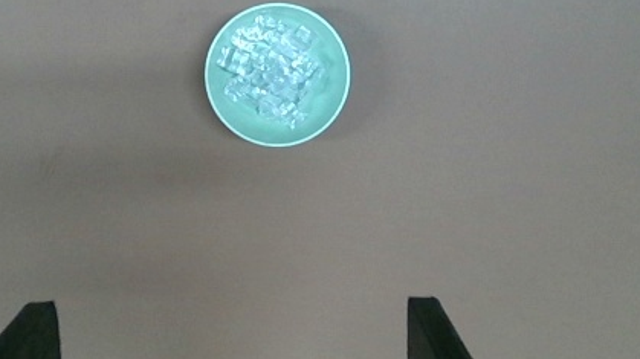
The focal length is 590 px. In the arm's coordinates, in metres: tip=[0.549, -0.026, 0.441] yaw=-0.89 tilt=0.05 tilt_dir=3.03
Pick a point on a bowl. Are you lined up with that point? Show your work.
Bowl: pixel (277, 77)
Going straight down, the gripper lands at: (273, 90)
Offset right in the image ≈ 0.004 m
Offset up in the image ≈ 0.012 m
Image right, in the arm's axes = (cos(yaw), sin(yaw)) = (cos(-0.89), sin(-0.89)) = (0.629, -0.777)
Image up, in the arm's axes = (-sin(yaw), cos(yaw)) = (0.777, 0.629)
Move = offset right × image right + offset up × image up = 0.004 × (0.629, -0.777) + 0.012 × (0.777, 0.629) = (0.012, 0.004) m
Goal = tip + move = (0.549, -0.026) + (0.012, 0.004) = (0.561, -0.022) m
Distance to move = √(0.012² + 0.004²) = 0.013 m
Lined up (within 0.02 m)? 0.013 < 0.02, so yes
